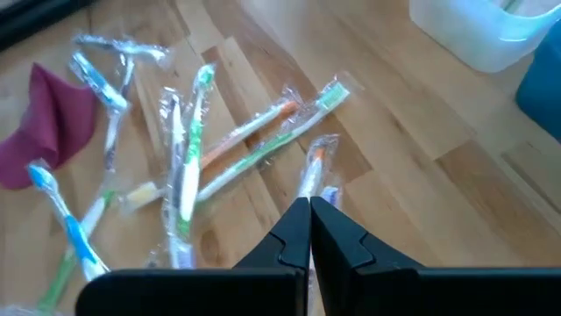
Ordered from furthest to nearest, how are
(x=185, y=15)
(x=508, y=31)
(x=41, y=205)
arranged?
1. (x=185, y=15)
2. (x=41, y=205)
3. (x=508, y=31)

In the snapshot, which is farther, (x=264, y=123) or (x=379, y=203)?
(x=264, y=123)

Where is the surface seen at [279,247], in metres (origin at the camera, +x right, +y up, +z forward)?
(-0.002, -0.021, 0.066)

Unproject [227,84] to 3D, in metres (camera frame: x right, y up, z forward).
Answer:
(-0.064, 0.079, 0.309)

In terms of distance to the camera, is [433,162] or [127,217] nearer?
[433,162]

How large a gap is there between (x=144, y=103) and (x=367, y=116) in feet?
0.807

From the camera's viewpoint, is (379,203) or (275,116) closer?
(379,203)

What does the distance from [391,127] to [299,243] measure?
206 millimetres

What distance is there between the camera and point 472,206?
207mm

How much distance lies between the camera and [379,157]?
23.8cm

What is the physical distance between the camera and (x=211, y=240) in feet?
0.784

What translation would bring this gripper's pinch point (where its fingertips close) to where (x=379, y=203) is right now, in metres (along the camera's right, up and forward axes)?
(0.062, -0.017, 0.114)

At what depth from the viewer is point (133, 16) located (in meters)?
0.400

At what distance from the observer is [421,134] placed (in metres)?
0.239

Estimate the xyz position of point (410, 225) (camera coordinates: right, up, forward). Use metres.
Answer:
(0.093, -0.050, 0.211)

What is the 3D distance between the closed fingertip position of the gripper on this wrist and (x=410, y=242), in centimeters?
13.3

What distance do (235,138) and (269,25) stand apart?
15.3cm

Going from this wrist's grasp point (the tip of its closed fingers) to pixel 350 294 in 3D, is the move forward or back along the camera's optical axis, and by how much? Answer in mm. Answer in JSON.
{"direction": "back", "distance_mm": 48}

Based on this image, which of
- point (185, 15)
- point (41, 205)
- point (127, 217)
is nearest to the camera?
point (127, 217)

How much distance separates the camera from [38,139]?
30.0cm

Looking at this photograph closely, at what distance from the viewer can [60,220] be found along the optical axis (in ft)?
0.917

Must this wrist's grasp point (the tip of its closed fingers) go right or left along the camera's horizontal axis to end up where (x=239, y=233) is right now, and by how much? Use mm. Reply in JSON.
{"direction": "left", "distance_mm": 49}

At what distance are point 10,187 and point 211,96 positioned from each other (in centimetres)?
24.6

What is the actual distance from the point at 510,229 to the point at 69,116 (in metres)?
0.428

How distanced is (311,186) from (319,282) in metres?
0.152

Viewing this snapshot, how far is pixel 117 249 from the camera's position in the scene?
9.93 inches

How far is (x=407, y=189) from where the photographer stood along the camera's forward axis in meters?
0.223
